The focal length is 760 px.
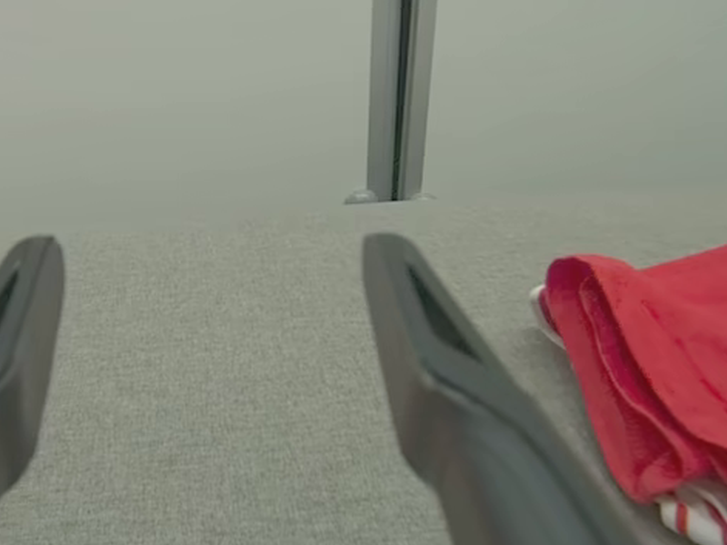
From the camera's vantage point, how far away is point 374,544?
0.883 ft

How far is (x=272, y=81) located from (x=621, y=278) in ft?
1.835

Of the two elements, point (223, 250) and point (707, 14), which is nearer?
point (223, 250)

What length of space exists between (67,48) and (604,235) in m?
0.552

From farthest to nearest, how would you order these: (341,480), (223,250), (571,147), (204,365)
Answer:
(571,147) > (223,250) > (204,365) > (341,480)

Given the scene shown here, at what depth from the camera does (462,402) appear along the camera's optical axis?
0.079 m

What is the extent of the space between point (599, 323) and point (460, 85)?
22.17 inches

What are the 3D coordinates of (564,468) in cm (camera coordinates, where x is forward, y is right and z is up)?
(7.4, 1.7, -1.7)

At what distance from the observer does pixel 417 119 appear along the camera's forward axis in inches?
33.42

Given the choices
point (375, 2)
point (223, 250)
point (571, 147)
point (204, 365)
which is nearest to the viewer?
point (204, 365)

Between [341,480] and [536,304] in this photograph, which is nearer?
[341,480]

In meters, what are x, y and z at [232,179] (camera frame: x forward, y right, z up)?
(0.847, -0.150, 0.105)

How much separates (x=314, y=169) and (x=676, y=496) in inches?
25.07

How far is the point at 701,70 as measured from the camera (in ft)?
2.893

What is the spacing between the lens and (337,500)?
282 millimetres

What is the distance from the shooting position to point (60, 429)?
11.91 inches

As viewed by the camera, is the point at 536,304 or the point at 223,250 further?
the point at 223,250

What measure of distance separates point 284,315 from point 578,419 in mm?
143

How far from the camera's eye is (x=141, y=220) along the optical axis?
841 millimetres

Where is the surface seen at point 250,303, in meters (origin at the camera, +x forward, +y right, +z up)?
(0.399, -0.060, -0.016)

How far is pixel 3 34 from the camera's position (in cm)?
71.3

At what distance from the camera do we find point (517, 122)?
2.854ft
